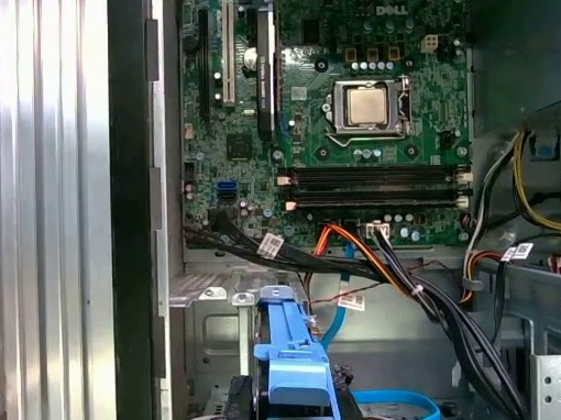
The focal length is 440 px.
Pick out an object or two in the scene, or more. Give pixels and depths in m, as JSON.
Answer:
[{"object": "disk", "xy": [294, 364], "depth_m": 0.126}]

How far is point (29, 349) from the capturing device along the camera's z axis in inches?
15.02

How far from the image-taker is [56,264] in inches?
15.13

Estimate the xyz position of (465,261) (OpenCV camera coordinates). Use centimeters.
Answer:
(15.2, 4.2, 36.2)

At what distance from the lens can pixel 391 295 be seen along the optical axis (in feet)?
1.284

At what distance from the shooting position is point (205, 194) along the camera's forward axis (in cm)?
37.0

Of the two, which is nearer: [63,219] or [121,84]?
[121,84]

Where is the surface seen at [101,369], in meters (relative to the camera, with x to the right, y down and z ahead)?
(-0.162, 0.145, 0.383)

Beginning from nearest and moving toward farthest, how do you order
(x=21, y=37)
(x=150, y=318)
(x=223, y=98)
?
(x=150, y=318) < (x=223, y=98) < (x=21, y=37)

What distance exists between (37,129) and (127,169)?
0.769 feet

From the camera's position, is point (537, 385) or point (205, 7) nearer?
point (537, 385)

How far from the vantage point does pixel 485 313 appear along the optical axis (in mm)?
331

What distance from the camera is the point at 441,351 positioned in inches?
15.39

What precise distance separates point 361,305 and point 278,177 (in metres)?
0.119

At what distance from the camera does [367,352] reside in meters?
0.389

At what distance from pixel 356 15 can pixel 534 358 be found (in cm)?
29.4

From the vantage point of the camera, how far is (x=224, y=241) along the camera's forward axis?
32.7 cm

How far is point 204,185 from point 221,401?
0.186m
